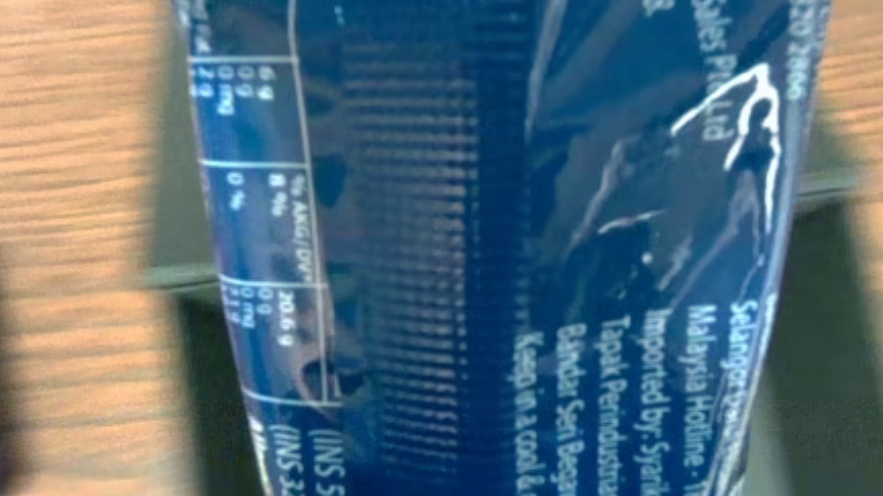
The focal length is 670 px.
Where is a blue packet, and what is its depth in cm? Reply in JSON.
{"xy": [504, 86], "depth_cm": 5.1}
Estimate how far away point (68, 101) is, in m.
0.24
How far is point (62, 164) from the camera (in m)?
0.24
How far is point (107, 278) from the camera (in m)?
0.24
